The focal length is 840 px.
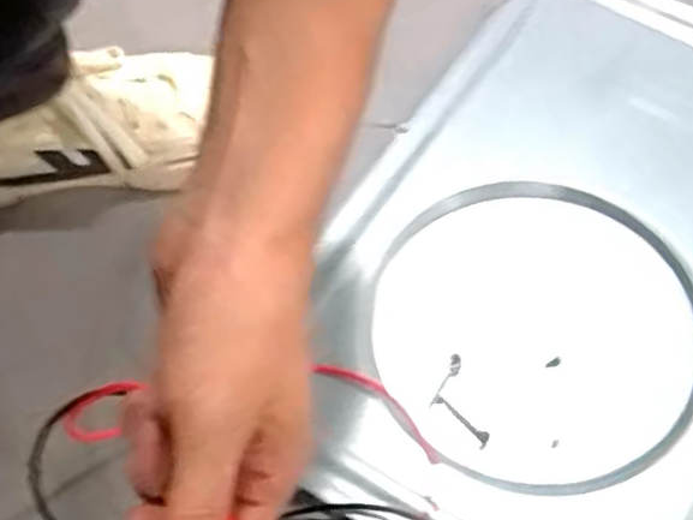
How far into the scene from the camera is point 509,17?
64.4 centimetres

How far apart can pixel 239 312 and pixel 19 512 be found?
0.295 m

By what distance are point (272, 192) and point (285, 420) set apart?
0.074 meters

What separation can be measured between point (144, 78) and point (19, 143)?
0.091 m

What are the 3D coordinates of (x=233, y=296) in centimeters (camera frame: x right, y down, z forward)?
(-3.4, 1.2, 26.1)

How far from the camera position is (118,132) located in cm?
52.9

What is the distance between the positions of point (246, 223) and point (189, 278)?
2.5 centimetres

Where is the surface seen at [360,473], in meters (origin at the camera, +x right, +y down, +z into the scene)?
(0.008, 0.121, 0.462)

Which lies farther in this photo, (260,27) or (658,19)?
(658,19)

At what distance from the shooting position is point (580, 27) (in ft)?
2.072

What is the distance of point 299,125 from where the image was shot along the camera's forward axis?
270mm

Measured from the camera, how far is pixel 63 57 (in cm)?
49.5

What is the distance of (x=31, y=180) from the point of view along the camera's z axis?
0.557m

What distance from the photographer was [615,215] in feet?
1.773

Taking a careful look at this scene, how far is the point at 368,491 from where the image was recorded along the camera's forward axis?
455 millimetres

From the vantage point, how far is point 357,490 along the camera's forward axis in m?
0.455

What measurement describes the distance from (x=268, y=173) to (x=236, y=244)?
0.025 meters

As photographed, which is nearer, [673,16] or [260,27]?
[260,27]

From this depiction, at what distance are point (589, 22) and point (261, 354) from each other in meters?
0.470

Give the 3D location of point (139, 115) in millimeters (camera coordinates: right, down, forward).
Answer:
(-127, -87, 546)
